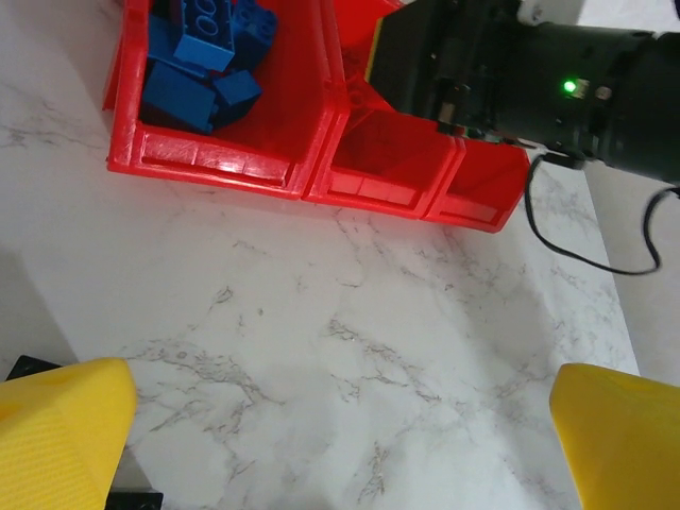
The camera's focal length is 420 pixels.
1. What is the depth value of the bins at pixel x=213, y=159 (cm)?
24.4 cm.
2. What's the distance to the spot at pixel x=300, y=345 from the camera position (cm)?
28.5 cm.
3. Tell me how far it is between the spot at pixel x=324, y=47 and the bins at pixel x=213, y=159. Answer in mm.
107 mm.
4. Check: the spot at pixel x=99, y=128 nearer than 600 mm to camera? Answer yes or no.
Yes.
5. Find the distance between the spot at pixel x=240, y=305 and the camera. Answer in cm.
26.8 cm.
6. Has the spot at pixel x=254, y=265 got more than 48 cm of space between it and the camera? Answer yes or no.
No.
